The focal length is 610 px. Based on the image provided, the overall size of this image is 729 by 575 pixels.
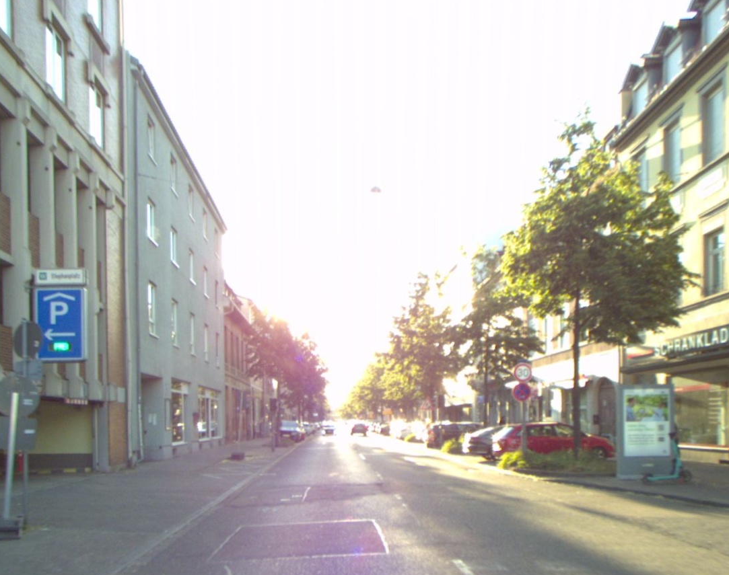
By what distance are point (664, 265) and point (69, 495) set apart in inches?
658

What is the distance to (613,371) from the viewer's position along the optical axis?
90.5 ft

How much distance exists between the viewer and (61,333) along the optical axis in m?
12.7

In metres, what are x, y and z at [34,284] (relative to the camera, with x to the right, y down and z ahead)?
(-6.98, -0.04, 12.84)

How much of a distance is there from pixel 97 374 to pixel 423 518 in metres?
10.8

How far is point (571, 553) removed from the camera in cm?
731

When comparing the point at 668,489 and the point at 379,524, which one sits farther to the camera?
the point at 668,489

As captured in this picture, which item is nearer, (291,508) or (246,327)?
(291,508)

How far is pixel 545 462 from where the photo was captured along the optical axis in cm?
1742

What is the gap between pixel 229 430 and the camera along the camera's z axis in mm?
38146

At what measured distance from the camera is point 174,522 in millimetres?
10108

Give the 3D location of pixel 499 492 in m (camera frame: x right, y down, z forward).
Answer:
(3.12, 4.74, 13.80)

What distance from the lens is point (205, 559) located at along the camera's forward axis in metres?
7.35

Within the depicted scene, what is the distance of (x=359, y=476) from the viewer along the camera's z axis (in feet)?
57.6

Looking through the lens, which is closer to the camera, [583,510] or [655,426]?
[583,510]

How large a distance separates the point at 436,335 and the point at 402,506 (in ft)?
105

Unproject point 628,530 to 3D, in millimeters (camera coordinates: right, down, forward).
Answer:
(3959, 3624, 8894)

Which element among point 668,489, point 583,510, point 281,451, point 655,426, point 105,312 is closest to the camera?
point 583,510

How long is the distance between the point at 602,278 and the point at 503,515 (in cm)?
1002

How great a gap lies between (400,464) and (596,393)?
11852mm

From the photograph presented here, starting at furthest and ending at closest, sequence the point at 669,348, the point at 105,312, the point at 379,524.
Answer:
the point at 669,348 → the point at 105,312 → the point at 379,524

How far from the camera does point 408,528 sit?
888cm

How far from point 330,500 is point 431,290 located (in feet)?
108
